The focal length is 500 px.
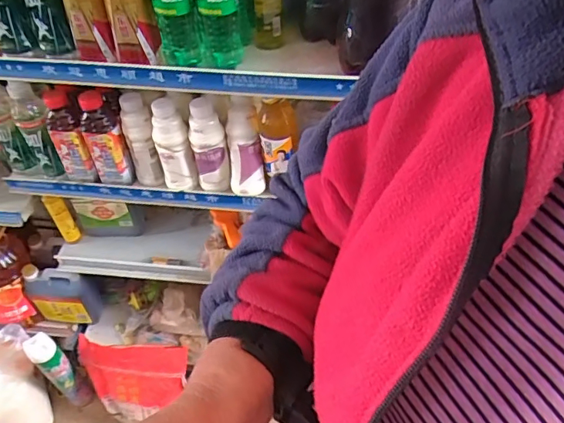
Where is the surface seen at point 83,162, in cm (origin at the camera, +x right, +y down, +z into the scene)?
(-38.5, -9.5, 94.6)

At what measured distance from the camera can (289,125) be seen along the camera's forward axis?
0.841m

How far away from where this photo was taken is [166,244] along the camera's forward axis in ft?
3.985

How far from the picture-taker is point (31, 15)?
72.7cm

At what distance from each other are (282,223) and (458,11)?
7.26 inches

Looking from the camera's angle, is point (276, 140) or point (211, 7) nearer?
point (211, 7)

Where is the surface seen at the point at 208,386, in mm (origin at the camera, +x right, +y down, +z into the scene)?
(-44, 106, 299)

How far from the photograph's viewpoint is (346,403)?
0.233m

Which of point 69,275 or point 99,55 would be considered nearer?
point 99,55

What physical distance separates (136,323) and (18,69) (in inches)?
30.70

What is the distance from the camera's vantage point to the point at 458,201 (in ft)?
0.773

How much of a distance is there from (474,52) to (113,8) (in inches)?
23.85

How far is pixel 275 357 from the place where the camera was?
0.327 m

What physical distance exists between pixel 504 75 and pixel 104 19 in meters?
0.669

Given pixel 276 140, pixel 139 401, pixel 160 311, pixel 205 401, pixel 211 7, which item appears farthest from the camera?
pixel 160 311

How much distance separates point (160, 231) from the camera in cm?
124.4

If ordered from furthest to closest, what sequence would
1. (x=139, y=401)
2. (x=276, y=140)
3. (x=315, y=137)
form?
(x=139, y=401) → (x=276, y=140) → (x=315, y=137)

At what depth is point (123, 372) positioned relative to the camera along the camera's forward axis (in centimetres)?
118.4

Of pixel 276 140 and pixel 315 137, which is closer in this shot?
pixel 315 137

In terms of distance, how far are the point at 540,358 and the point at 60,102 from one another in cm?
88.6

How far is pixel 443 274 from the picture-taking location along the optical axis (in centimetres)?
20.8

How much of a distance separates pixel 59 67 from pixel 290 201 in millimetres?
574

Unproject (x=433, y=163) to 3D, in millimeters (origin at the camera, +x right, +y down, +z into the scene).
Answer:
(73, -23, 246)
